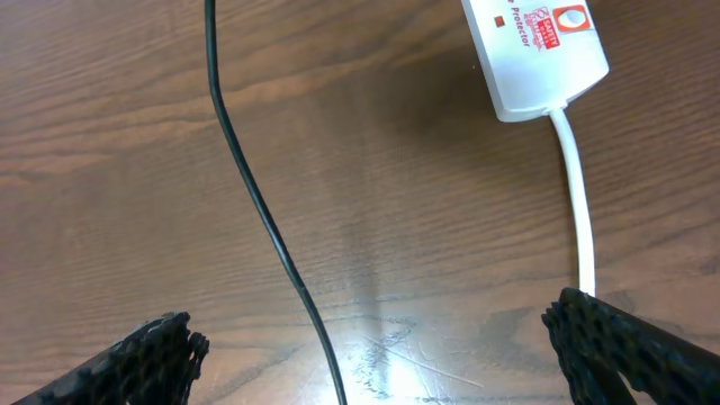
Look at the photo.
Prompt: Let me know the depth of the white socket at pixel (537,51).
Response: 21.6 cm

Prompt: camera to the spot at pixel (133,326) distance pls
Response: 29.2 cm

Prompt: Of the spot at pixel (154,384) and the spot at pixel (636,195), is the latter farther from the camera?
Response: yes

Prompt: Find the distance between the white socket at pixel (537,51) and the spot at pixel (154,384).
Response: 24.2 cm

